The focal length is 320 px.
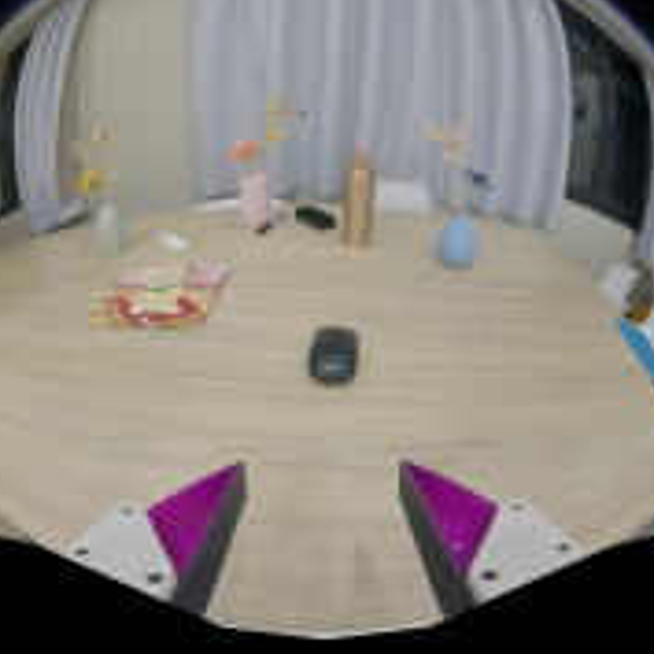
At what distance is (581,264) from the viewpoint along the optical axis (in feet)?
5.033

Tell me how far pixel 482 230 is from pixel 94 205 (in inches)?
68.64

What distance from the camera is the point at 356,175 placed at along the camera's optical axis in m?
0.611

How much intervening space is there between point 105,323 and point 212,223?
0.462 metres

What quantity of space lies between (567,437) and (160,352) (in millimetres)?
579

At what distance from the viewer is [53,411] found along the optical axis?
1.020 ft

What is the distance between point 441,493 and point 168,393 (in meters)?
0.350

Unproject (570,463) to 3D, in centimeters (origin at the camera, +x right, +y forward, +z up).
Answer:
(30.9, 29.0, -16.6)

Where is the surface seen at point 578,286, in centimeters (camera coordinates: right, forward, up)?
(69.4, 68.6, 12.5)

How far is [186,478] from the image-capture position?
0.277m

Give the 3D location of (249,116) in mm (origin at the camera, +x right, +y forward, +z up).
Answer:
(-308, 1071, 855)

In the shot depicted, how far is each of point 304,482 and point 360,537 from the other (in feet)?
0.254

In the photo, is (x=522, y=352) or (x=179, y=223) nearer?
(x=522, y=352)

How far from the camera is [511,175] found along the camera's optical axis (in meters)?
1.203

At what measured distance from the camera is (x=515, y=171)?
3.903ft

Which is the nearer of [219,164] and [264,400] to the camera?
[264,400]

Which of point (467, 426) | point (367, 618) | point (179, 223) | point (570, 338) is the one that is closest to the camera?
point (367, 618)

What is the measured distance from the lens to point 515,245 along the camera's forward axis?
837 millimetres

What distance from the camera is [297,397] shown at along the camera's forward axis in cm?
37.2

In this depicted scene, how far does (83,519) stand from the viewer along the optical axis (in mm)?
212

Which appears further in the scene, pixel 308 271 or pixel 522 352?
pixel 308 271

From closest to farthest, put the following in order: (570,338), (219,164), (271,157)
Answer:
(570,338) → (271,157) → (219,164)

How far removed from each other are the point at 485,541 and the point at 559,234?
1965 mm
